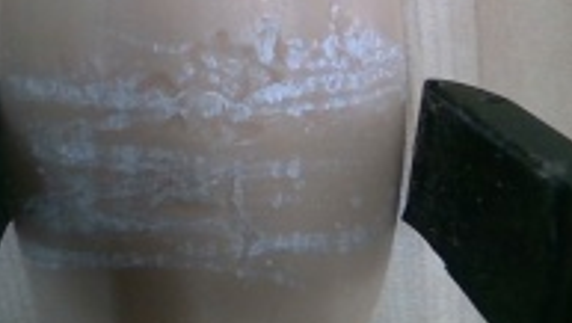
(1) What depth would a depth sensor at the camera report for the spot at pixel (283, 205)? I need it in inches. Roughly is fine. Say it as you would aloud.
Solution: three inches
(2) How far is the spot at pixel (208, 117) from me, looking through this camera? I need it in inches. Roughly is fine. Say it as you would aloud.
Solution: three inches
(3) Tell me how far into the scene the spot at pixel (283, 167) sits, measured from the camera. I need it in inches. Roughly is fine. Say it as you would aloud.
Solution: three inches
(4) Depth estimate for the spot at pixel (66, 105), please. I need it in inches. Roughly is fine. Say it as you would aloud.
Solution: three inches
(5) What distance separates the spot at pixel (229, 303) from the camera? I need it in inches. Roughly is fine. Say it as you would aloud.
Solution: three inches
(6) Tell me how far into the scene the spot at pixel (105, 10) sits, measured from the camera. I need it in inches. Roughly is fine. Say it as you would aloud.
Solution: three inches
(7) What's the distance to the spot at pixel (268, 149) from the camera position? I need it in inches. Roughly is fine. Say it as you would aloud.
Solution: three inches
